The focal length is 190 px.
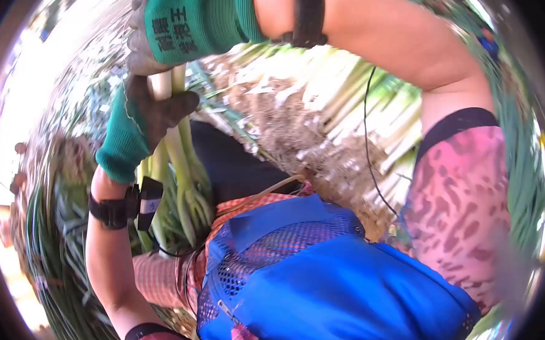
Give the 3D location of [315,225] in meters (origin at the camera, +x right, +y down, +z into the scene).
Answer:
(0.058, 0.074, 0.242)

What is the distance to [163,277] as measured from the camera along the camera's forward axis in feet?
1.23

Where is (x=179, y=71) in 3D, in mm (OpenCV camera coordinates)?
(-99, -106, 165)

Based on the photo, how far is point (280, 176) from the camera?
0.47 m

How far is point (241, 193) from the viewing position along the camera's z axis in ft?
1.44

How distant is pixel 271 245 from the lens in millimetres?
216

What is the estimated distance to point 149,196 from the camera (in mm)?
191

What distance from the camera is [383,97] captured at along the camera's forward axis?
57.0 cm

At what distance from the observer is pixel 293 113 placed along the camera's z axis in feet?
2.12

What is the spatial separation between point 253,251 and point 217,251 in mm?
117

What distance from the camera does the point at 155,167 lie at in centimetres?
24.4

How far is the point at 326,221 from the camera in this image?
250 millimetres

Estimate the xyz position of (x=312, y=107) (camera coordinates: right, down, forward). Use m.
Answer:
(0.138, -0.216, 0.619)

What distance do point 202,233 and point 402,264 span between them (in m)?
0.48

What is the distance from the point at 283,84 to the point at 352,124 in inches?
11.35

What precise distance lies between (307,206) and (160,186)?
222 millimetres
